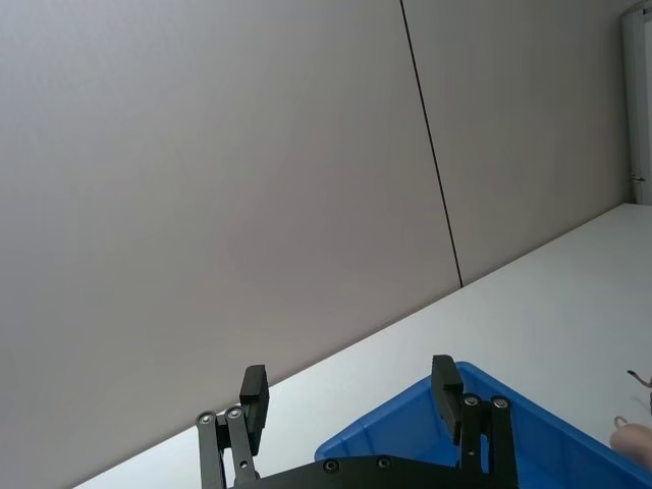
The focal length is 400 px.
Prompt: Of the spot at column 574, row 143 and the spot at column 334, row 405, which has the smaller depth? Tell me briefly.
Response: The spot at column 334, row 405, I think.

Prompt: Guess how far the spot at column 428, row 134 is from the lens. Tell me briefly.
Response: Roughly 24.1 in.

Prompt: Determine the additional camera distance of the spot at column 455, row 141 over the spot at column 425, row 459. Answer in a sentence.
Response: I'd say 10.1 in.

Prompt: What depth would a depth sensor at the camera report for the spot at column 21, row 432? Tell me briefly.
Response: About 18.3 in from the camera.

